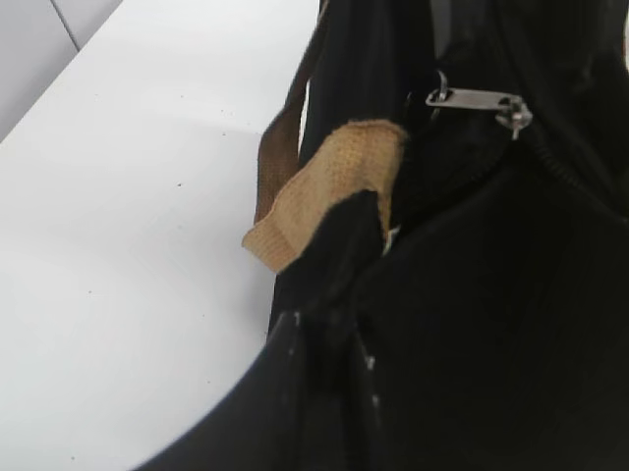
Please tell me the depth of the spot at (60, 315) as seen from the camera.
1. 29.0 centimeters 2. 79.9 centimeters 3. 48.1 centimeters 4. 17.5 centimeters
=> 1.
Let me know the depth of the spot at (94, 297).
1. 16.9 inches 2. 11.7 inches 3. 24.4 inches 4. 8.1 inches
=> 2.
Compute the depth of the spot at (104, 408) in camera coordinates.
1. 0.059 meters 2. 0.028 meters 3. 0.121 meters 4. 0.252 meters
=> 4.
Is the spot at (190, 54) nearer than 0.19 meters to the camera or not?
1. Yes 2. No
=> 2.
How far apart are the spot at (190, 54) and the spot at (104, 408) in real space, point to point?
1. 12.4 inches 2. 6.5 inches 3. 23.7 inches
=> 1.
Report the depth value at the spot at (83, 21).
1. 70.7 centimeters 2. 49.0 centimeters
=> 2.
